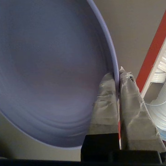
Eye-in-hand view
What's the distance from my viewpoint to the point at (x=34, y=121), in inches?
7.3 in
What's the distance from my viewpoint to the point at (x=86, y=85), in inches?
6.1 in
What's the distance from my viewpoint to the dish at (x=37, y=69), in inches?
7.2 in
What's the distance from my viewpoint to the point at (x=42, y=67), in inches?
7.1 in
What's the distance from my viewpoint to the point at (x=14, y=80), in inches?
7.7 in
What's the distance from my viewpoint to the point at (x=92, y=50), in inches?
5.3 in
